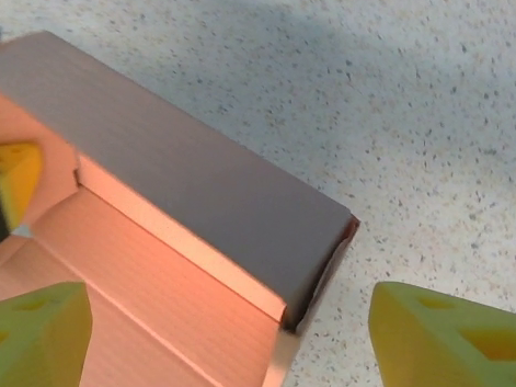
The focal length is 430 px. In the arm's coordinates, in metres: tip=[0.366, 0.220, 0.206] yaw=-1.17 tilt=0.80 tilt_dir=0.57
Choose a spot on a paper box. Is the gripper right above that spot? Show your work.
Paper box: at (188, 276)
Where the gripper would land: (281, 292)
Gap right in the image ~ -0.042 m
Gap up in the image ~ 0.008 m
Image right, in the arm's axes = (cos(yaw), sin(yaw)) = (cos(-1.17), sin(-1.17)) = (0.390, -0.921)
Image up, in the arm's axes = (-sin(yaw), cos(yaw)) = (0.921, 0.390)
Move = gap right * image right + gap up * image up = -0.042 * (0.390, -0.921) + 0.008 * (0.921, 0.390) = (-0.009, 0.042) m
Goal = tip + move = (0.366, 0.220) + (-0.009, 0.042) = (0.357, 0.262) m
Distance to move = sqrt((-0.009)**2 + 0.042**2) = 0.043 m
Lined up (within 0.02 m)? 0.043 >= 0.02, so no
